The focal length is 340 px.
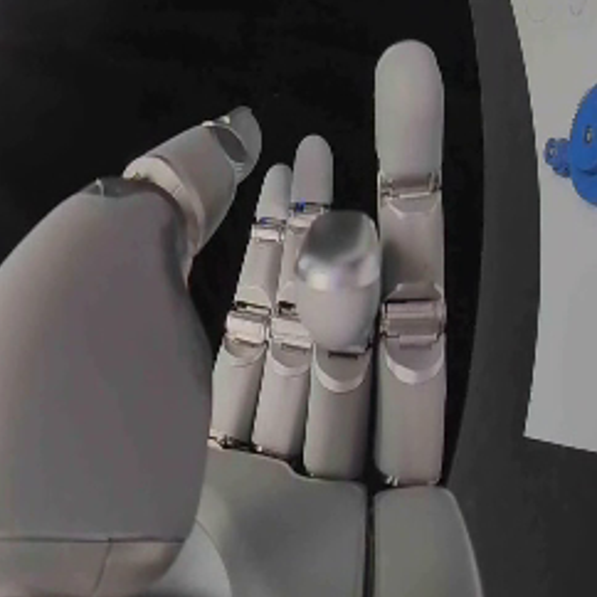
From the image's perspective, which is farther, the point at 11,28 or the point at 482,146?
the point at 11,28

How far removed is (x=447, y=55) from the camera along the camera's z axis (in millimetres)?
500

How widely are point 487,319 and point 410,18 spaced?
43.3cm

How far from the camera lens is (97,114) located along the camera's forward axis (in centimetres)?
55.1

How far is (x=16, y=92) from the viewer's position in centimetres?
58.2

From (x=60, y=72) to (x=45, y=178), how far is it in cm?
23.7

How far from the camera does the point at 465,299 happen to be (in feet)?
1.36

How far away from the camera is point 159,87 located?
54.6 centimetres

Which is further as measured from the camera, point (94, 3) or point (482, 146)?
point (94, 3)

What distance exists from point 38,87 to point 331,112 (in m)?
0.71

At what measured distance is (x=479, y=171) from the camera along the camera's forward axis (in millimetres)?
438

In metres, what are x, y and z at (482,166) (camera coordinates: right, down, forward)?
(0.266, -0.135, 0.437)

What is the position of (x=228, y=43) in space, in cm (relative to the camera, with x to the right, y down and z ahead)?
(-11.1, -38.1, 54.3)

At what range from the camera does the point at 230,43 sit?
21.37 inches

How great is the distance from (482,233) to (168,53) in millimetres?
600

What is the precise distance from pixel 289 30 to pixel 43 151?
1.866 feet

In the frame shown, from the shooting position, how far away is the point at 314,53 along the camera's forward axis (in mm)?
525

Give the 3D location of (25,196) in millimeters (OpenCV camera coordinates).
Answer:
(-584, -175, 545)

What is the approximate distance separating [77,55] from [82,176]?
28.4cm

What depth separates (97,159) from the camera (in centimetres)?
53.9
